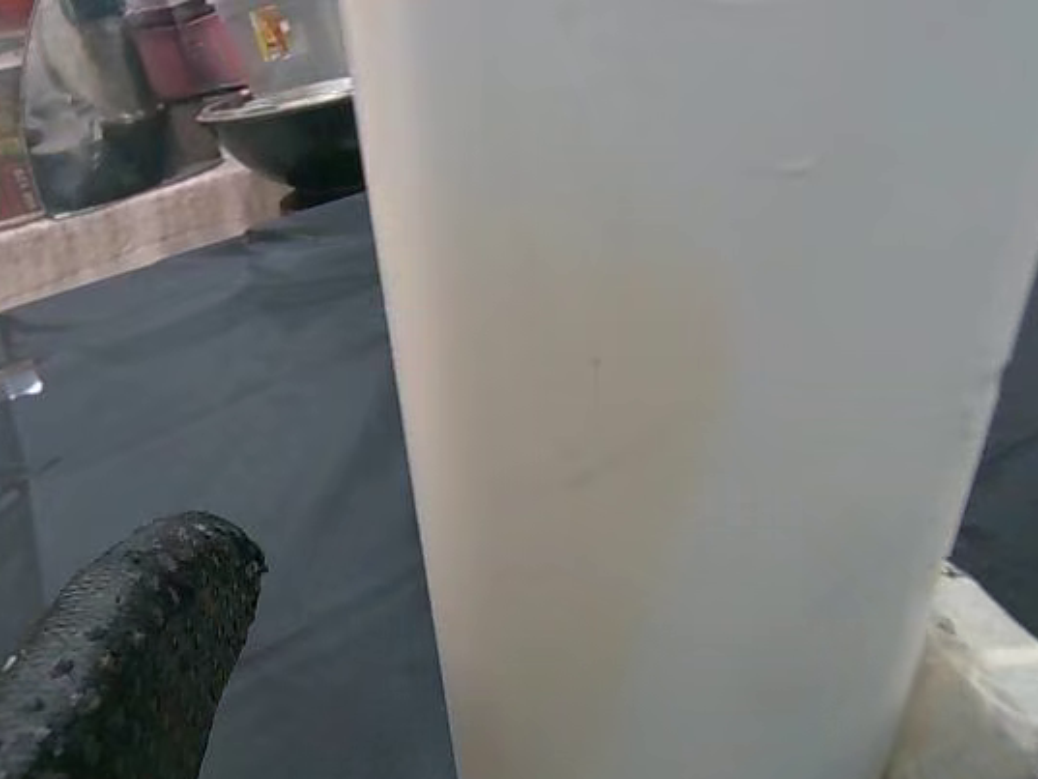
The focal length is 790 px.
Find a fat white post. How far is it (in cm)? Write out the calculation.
Pixel: (685, 445)
Opposite edges: (410, 463), (977, 463)
Size in the image = 977 - 410 = 567 px
Real size ~ 4.5 cm
Distance from the camera = focal length * real size / size in the image = 790 * 4.5 / 567 = 6.3 cm
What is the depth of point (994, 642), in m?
0.065
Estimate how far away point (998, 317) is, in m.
0.053
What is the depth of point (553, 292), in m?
0.056
